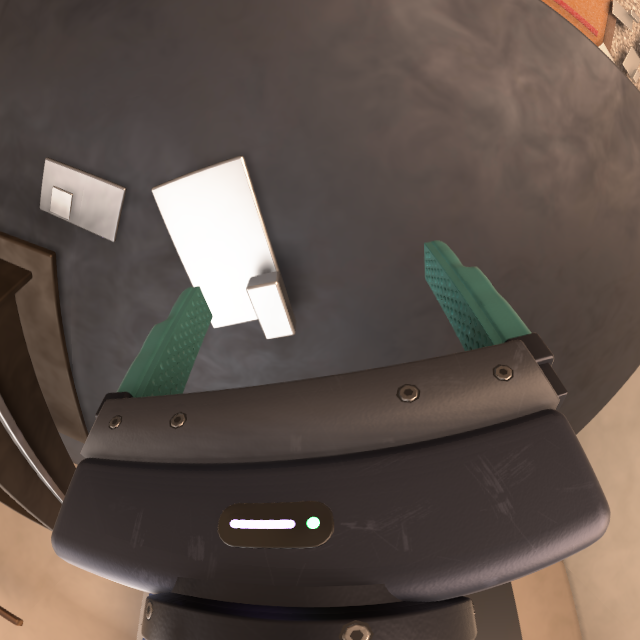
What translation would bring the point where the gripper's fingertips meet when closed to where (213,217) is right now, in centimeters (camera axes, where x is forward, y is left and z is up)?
(10.2, 8.8, 6.9)

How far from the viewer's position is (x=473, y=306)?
9.6cm

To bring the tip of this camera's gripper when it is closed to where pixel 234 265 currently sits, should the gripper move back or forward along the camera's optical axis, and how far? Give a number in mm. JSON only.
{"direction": "forward", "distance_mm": 131}

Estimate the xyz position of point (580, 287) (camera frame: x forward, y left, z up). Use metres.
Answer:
(0.305, -0.330, 0.041)

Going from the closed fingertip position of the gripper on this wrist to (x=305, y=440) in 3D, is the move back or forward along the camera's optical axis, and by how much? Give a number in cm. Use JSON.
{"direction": "back", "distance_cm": 9.6}

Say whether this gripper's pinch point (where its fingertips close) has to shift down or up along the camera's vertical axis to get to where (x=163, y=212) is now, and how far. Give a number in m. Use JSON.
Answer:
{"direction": "up", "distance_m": 0.076}

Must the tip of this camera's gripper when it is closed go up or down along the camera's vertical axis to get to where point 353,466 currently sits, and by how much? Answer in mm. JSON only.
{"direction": "down", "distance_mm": 44}

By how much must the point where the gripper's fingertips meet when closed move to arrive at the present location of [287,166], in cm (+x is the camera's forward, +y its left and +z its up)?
(8.4, 2.2, 10.5)

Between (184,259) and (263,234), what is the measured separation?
8.1cm

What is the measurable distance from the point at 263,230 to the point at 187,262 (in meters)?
0.081

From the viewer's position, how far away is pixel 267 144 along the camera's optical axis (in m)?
0.224

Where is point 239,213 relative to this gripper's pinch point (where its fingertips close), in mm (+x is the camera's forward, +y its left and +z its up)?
(101, 64, 71)

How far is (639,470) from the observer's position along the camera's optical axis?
1.047 meters

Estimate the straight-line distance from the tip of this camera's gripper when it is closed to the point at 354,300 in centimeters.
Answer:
16.8

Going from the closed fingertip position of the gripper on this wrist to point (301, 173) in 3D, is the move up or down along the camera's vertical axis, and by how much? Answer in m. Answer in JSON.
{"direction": "up", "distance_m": 0.100}

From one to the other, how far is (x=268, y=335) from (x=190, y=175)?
0.161m

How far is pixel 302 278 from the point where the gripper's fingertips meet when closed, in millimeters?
150

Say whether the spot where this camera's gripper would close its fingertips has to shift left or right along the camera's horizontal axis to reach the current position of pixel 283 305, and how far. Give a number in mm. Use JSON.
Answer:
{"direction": "left", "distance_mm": 28}

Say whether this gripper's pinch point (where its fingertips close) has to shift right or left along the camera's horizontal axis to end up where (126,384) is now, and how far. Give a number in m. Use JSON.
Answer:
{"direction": "left", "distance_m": 0.065}

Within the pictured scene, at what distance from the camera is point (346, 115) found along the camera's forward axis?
211mm
